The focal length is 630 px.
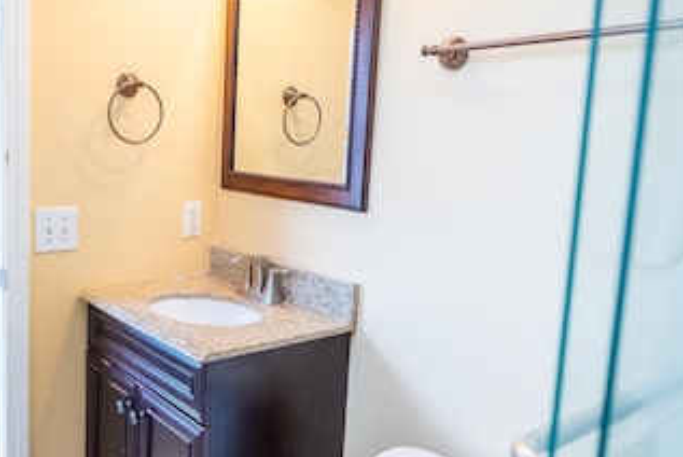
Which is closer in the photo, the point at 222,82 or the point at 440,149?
the point at 440,149

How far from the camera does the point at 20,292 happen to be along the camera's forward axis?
1.62 m

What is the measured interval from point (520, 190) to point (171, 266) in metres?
1.12

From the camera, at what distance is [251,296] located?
1.89m

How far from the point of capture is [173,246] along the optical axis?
2.00 metres

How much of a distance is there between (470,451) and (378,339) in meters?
0.33

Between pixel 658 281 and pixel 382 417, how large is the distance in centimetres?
115

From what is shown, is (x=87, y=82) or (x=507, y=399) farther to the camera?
(x=87, y=82)

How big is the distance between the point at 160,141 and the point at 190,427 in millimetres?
904

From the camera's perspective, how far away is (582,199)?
0.63m

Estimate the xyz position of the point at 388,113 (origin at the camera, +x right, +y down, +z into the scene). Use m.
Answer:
(0.11, -0.29, 1.62)

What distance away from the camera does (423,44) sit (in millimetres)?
1537

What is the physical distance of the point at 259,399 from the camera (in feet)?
5.00

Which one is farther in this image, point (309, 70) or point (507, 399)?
point (309, 70)

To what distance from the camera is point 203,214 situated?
6.80ft

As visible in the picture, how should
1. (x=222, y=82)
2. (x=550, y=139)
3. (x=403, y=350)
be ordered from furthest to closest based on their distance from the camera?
(x=222, y=82), (x=403, y=350), (x=550, y=139)

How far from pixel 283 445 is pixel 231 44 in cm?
121

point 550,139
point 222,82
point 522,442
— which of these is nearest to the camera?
point 522,442

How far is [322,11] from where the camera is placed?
1.73 metres

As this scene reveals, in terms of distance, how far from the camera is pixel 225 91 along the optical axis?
1.99m

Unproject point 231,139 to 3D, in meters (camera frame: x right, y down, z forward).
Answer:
(-0.36, -0.29, 1.99)

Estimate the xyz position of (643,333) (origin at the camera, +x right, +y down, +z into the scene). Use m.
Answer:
(0.25, 0.09, 0.60)

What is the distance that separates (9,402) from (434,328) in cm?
119
